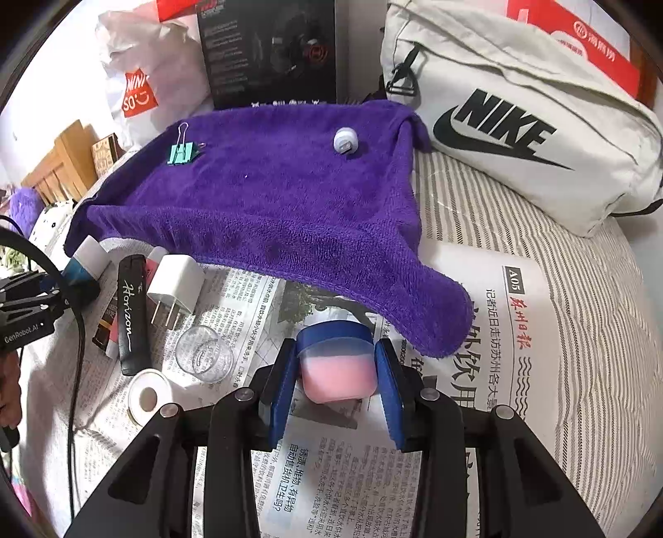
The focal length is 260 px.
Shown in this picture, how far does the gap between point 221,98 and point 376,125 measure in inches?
10.74

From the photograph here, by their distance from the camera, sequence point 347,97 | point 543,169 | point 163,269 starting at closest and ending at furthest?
point 163,269 → point 543,169 → point 347,97

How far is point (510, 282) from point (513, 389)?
0.230 ft

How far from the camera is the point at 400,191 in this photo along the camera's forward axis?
0.142 metres

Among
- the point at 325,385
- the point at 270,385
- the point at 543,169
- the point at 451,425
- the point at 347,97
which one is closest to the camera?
the point at 451,425

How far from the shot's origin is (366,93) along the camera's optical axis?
13.66 inches

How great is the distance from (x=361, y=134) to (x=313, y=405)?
0.844 feet

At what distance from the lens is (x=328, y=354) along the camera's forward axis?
107 mm

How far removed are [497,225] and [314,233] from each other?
0.158 metres

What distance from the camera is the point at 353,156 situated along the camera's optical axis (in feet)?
0.737

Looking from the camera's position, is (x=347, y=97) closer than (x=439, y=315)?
No

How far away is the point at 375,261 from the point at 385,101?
22.8 cm

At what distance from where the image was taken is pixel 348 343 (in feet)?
0.364

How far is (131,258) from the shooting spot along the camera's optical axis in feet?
0.434

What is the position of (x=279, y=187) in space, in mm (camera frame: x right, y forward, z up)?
(-48, 200, 79)

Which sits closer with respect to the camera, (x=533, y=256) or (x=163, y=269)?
(x=163, y=269)

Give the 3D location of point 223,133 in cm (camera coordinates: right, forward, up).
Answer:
(-15.2, 27.4, 19.9)

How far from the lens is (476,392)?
108 mm

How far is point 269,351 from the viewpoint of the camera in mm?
128

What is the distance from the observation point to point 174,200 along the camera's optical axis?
202 mm

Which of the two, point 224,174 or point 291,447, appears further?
point 224,174

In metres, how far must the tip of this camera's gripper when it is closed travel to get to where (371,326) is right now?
0.022

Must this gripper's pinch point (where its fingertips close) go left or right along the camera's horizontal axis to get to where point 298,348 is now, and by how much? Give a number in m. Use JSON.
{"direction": "left", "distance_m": 0.019}

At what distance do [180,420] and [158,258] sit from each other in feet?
0.445

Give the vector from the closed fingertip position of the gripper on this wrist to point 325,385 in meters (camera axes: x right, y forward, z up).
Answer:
(-0.006, -0.026, -0.008)

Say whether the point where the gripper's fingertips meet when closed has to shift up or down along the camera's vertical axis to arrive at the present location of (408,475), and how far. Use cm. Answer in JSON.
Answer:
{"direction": "down", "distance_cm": 5.2}

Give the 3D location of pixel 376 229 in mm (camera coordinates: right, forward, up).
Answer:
(19, 119, 25)
